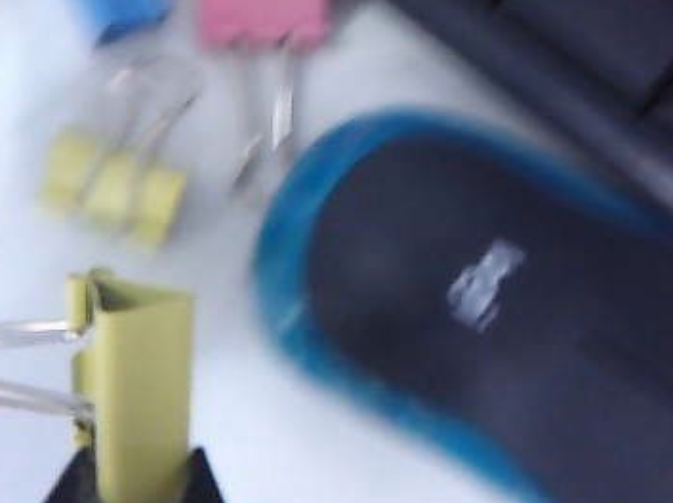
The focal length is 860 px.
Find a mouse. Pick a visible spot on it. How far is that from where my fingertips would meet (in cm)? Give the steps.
Where the fingertips would meet: at (147, 466), depth ≈ 9.6 cm
Mouse: at (473, 288), depth ≈ 13.4 cm
Ahead = object depth - fingertip depth = 13.4 - 9.6 = 3.8 cm
Right of the fingertips ≈ 4.7 cm
Down from the fingertips ≈ -1.2 cm
Total distance = √(ahead² + right² + down²) = √(3.8² + 4.7² + (-1.2)²) = 6.2 cm
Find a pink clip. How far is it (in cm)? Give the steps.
Location: (262, 2)
Opposite edges: (197, 1), (328, 1)
Span in the image = 328 - 197 = 131 px
Actual span ≈ 2.6 cm
Distance = focal length × actual span / span in the image = 860 × 2.6 / 131 = 17.1 cm
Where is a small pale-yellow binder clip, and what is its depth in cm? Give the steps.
Location: (105, 178)
Opposite edges: (97, 223), (162, 58)
Span in the image = √((162 - 97)² + (223 - 58)²) = 177 px
Actual span ≈ 3.6 cm
Distance = focal length × actual span / span in the image = 860 × 3.6 / 177 = 17.5 cm
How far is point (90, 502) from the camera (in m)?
0.086
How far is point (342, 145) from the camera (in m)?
0.151
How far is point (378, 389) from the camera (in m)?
0.139
